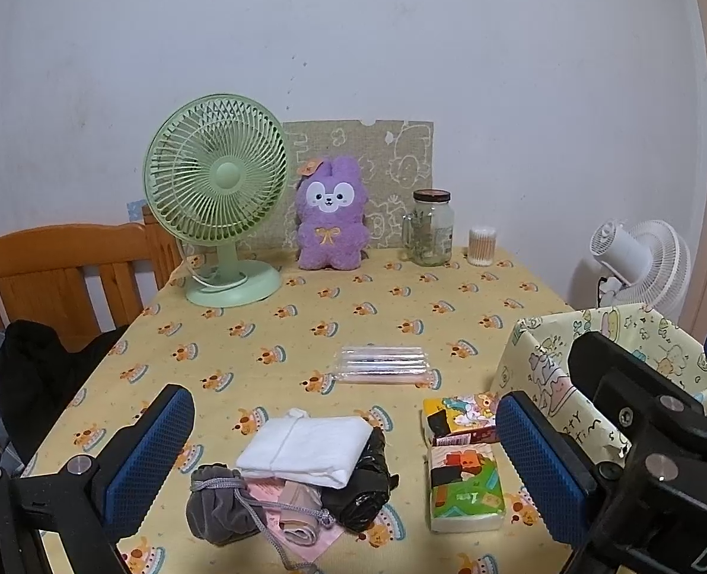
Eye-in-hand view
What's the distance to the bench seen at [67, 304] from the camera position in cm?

75.3 cm

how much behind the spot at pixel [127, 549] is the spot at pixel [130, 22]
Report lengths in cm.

35.4 cm

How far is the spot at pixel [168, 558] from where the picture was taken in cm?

18.6 cm

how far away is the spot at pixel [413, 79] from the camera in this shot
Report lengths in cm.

67.2 cm

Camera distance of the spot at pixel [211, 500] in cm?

21.1 cm

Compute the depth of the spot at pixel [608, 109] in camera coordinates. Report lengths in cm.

71.1 cm

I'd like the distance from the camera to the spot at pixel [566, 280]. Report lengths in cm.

89.8 cm

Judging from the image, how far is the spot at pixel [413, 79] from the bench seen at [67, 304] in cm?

101.4 cm

